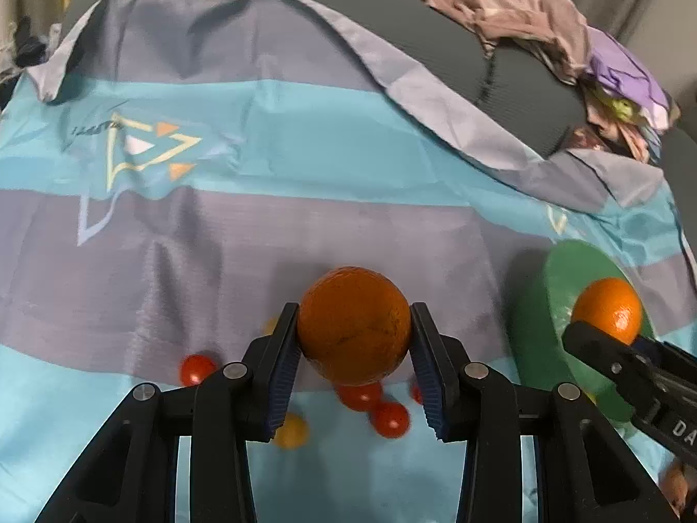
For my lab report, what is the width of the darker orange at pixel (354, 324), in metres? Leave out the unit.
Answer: 0.039
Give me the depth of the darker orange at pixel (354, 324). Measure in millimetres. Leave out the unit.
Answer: 96
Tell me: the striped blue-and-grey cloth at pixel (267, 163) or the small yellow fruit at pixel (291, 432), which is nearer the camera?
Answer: small yellow fruit
